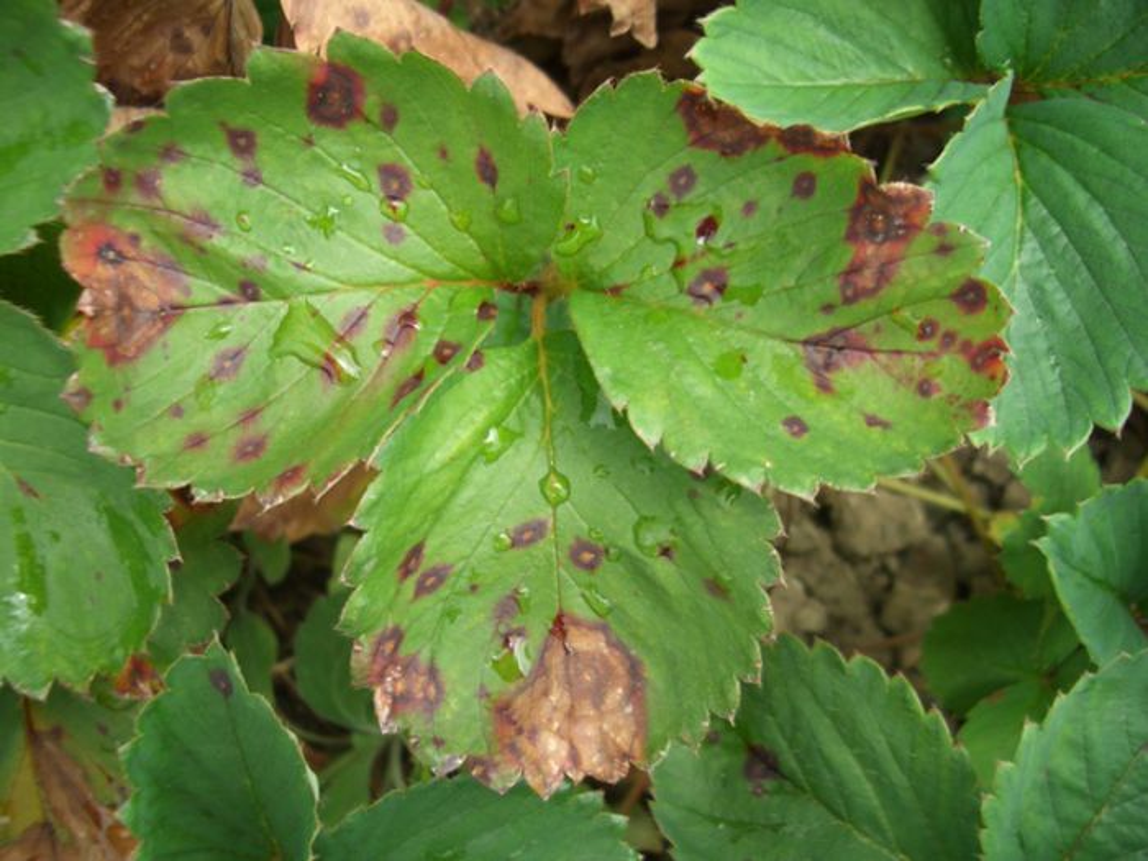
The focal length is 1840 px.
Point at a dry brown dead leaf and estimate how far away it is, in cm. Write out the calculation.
Pixel: (305, 510)
Edges: (232, 528), (373, 478)
Size in the image = sqrt((373 - 232)^2 + (528 - 478)^2) = 150 px
True size: about 2.4 cm
Depth = focal length * true size / size in the image = 1840 * 2.4 / 150 = 29.4 cm
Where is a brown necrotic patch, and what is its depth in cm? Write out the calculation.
Pixel: (571, 712)
Edges: (501, 783), (625, 646)
Size in the image = sqrt((625 - 501)^2 + (783 - 646)^2) = 185 px
True size: about 2.3 cm
Depth = focal length * true size / size in the image = 1840 * 2.3 / 185 = 22.9 cm
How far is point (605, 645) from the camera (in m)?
0.231
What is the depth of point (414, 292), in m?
0.232
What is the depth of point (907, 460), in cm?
22.7
